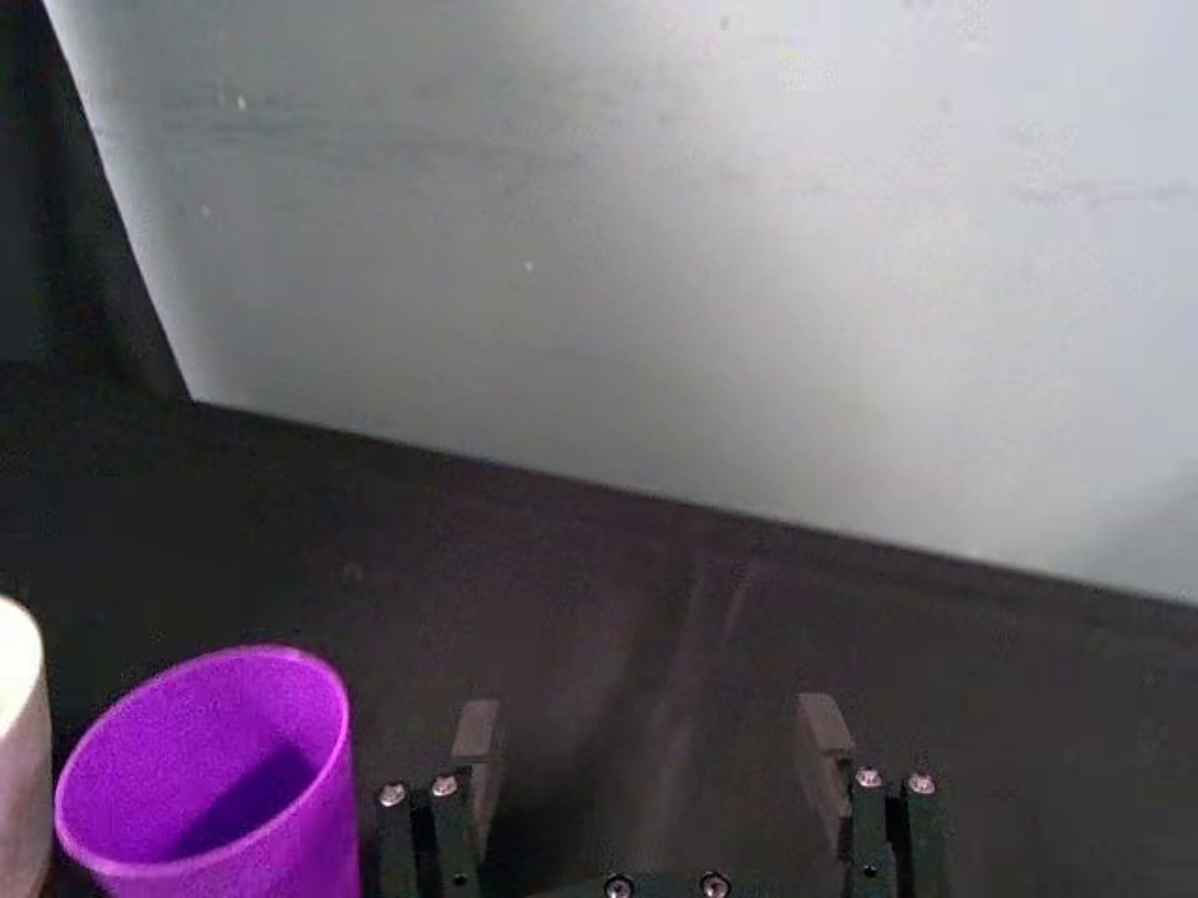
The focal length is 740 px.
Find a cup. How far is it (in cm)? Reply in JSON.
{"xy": [210, 784], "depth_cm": 21.7}
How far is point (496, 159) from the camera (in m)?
0.683
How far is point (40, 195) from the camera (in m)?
0.761
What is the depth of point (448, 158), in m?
0.699
